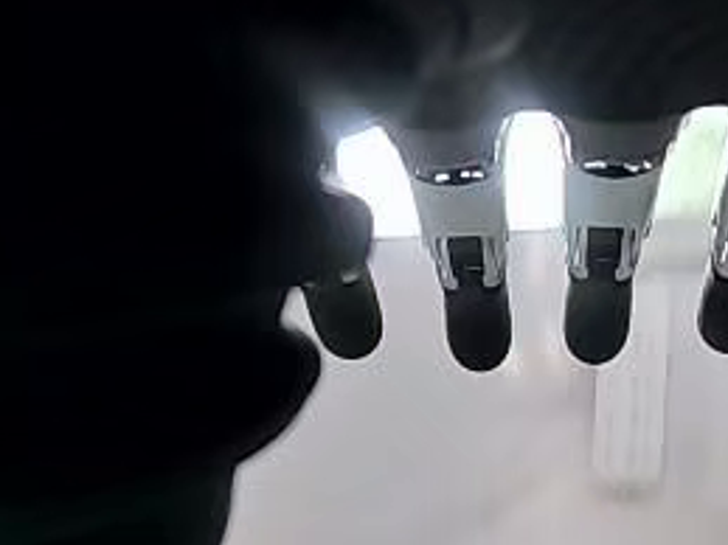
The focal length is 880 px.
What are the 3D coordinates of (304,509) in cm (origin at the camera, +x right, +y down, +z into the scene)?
(-6.2, 23.1, 86.2)

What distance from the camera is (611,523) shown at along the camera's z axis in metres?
0.767

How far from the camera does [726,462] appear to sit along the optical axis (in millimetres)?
754

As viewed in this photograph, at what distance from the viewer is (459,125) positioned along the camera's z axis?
113mm

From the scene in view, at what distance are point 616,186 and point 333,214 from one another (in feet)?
0.262

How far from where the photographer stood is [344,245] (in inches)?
3.01

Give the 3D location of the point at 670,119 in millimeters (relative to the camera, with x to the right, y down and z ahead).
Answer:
(32, -16, 95)

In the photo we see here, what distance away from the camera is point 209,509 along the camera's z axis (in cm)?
7.0

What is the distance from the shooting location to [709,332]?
0.563 ft

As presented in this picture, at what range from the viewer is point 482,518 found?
0.806 metres

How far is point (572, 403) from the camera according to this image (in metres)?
0.819

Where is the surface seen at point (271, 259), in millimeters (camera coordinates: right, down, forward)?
(-6, -1, 66)

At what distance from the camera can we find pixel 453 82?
8.6cm

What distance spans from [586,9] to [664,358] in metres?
0.756

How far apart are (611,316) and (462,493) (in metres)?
0.676

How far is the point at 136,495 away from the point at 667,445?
78.2cm

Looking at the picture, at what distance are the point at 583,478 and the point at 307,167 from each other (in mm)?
775
